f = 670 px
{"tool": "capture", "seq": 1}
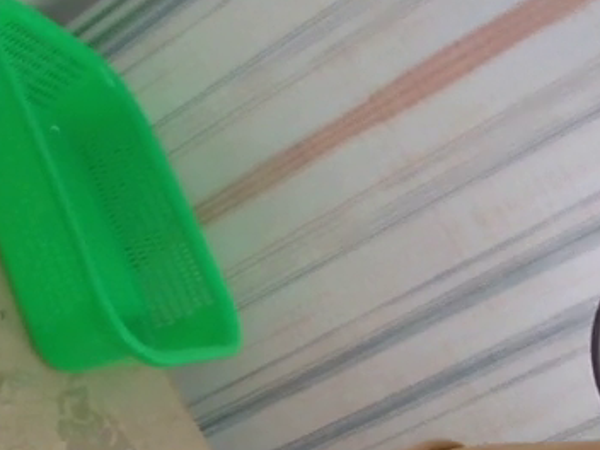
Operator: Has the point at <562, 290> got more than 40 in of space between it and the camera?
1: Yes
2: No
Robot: 2
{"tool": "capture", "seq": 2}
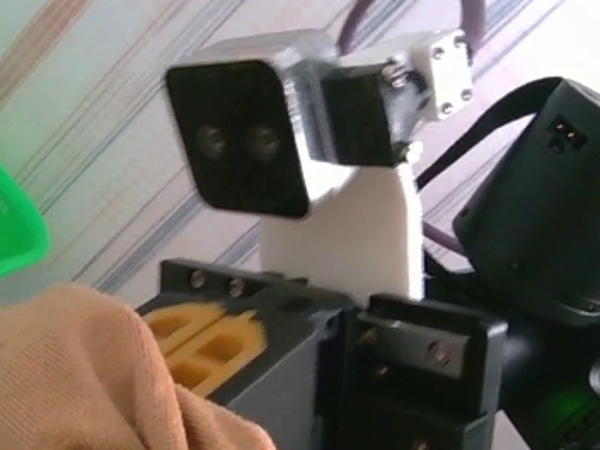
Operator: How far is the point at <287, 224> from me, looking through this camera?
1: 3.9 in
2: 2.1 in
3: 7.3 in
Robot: 3
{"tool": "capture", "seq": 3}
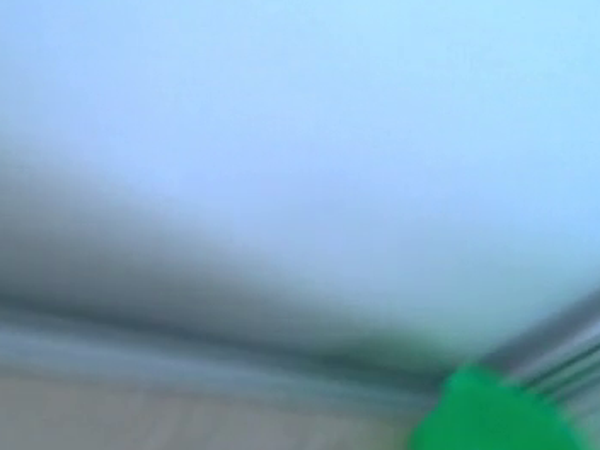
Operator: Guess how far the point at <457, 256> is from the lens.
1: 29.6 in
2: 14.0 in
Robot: 1
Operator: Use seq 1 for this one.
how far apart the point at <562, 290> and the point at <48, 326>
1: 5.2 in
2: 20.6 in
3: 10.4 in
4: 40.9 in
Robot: 2
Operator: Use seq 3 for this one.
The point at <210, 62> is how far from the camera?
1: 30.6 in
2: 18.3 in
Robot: 2
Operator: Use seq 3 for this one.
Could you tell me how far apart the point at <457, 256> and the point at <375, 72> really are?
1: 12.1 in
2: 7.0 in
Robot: 1
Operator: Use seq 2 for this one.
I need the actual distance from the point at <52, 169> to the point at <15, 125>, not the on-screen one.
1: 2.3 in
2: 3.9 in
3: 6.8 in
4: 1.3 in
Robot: 1
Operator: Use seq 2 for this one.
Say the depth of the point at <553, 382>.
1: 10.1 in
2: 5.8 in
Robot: 1
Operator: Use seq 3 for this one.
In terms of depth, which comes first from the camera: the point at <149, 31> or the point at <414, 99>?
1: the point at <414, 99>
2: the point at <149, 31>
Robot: 2
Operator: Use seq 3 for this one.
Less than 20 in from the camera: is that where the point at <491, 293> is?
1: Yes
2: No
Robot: 2
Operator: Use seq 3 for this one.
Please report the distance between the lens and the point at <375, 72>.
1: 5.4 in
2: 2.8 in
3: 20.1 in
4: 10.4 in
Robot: 3
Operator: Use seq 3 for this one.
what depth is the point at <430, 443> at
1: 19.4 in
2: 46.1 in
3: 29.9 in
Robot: 3
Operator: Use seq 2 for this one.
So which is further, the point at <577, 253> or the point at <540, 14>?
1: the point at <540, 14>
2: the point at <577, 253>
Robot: 1
